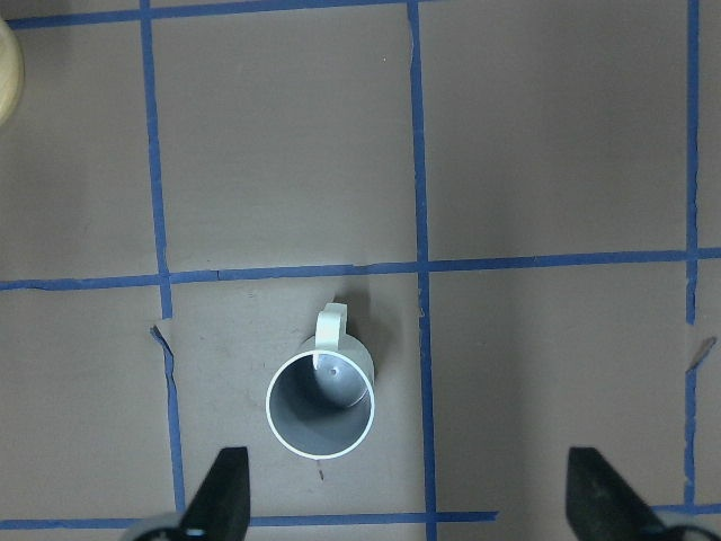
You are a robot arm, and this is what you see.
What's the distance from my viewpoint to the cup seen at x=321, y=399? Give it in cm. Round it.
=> I'd say 49 cm.
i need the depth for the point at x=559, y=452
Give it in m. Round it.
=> The depth is 0.49 m.
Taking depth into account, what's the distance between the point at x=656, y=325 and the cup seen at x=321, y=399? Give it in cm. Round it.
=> Around 31 cm.
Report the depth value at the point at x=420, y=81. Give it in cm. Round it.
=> 46 cm or so.
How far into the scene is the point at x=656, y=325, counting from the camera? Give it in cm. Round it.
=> Looks like 47 cm.
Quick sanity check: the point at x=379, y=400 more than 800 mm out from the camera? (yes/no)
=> no
